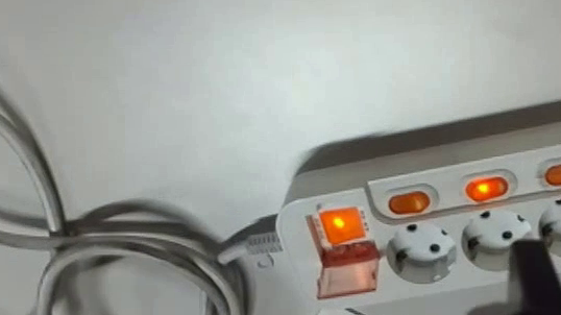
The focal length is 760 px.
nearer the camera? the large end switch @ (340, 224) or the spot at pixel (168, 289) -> the large end switch @ (340, 224)
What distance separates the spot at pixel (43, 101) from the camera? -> 0.460 m
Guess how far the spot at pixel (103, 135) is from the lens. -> 0.461 m
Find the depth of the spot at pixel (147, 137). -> 0.456 m
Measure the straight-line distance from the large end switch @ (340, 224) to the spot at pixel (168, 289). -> 0.141 m
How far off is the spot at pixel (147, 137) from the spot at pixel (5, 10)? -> 0.094 m
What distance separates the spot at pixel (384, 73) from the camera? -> 0.408 m
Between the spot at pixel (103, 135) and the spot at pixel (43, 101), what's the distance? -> 0.036 m
